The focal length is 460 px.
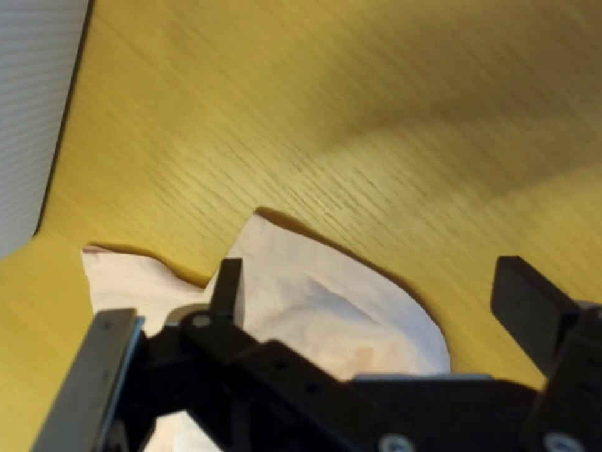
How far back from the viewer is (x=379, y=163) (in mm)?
223

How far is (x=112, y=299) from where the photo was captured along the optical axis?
0.944ft

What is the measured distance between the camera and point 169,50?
231mm

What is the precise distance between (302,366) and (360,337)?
0.535ft

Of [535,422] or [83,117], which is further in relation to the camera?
[83,117]

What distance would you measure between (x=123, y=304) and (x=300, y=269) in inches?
4.72

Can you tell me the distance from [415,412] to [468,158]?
0.498 ft

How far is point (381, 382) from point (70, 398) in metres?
0.061

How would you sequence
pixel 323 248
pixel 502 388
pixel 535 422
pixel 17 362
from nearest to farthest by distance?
pixel 535 422, pixel 502 388, pixel 323 248, pixel 17 362

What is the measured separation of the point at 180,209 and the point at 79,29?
4.14 inches

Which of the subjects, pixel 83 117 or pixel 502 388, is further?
pixel 83 117

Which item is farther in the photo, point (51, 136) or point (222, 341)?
point (51, 136)

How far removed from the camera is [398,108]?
0.695 ft

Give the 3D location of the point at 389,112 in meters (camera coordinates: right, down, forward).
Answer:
(0.041, -0.052, 0.214)

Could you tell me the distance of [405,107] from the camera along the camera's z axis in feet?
0.692

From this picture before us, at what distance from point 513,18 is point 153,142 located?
183mm

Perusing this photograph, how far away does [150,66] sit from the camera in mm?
236

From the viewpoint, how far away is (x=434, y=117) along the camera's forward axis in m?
0.209

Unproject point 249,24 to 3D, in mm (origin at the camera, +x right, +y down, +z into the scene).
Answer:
(-24, -95, 216)

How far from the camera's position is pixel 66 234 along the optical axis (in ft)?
0.956

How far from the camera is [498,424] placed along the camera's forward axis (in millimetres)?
85

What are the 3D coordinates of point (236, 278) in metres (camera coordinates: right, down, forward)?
(-0.020, 0.016, 0.139)

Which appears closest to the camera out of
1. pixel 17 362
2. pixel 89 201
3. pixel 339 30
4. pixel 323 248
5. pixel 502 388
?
pixel 502 388
